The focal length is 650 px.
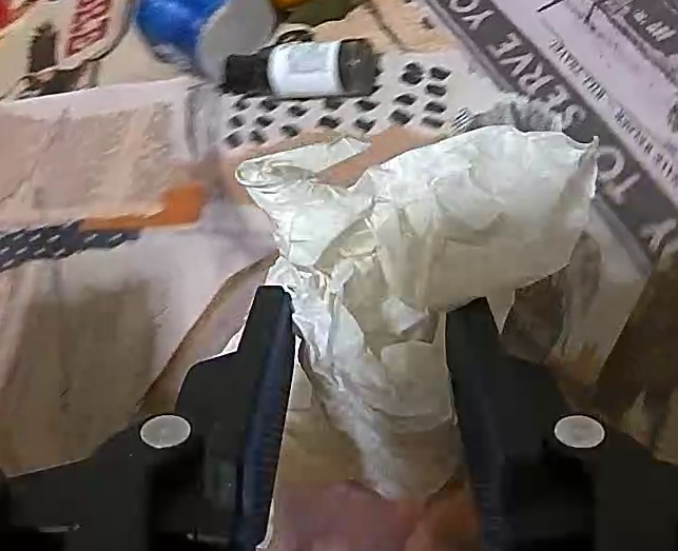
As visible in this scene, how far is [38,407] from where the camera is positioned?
30.1cm

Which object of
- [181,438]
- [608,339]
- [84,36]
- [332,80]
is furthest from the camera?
[84,36]

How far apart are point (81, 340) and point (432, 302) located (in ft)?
0.786

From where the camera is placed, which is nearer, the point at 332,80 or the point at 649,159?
the point at 649,159

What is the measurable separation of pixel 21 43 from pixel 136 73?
0.505 ft

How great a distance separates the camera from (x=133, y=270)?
0.314 metres

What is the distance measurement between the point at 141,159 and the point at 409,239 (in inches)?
10.30

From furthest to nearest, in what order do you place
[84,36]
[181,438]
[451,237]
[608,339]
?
[84,36] → [608,339] → [451,237] → [181,438]

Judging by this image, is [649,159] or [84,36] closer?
[649,159]

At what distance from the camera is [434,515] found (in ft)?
0.733

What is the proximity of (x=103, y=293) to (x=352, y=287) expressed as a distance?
229 mm

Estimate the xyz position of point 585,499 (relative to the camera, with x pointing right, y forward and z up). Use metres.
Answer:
(0.030, 0.073, -0.029)

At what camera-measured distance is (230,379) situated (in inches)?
3.78

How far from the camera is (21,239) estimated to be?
1.157 ft

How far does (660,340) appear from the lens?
21.8cm

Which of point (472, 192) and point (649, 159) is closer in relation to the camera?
point (472, 192)

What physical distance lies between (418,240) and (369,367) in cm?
2.6

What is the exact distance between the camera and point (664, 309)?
22.1 centimetres

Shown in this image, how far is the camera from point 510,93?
28.0cm

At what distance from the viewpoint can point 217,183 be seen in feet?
1.043

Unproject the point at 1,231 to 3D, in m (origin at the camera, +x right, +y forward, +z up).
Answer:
(-0.208, 0.363, 0.020)

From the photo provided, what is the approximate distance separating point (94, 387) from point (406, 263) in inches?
8.84

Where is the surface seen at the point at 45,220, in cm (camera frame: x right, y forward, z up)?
(-17.1, 35.1, 2.6)
